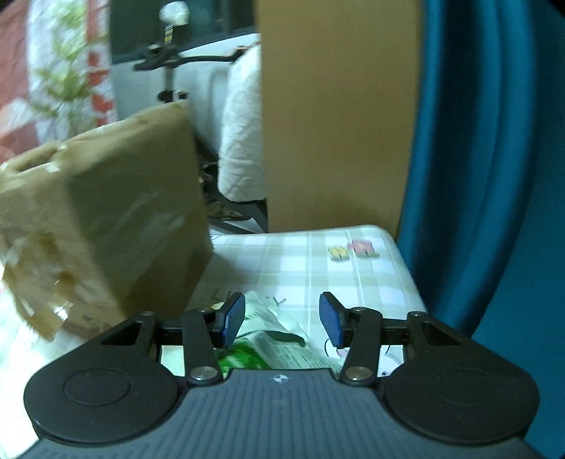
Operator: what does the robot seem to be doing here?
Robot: Reaching for a crinkled, plastic-looking item
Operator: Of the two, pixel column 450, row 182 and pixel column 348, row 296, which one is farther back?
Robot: Pixel column 450, row 182
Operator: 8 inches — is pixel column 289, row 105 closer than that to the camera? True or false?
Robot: False
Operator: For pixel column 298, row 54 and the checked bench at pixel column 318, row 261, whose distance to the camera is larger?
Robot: Pixel column 298, row 54
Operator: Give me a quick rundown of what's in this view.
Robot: A black two-finger gripper is over a surface covered in white checked cloth, with a crinkled clear and green item near the fingers. A brown box sits on the left and a blue curtain hangs on the right. Behind are a tall tan panel and a dark metal frame with a white cloth near it.
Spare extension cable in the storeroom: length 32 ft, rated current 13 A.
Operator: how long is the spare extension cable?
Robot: 32 ft
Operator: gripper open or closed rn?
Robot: The gripper is open.
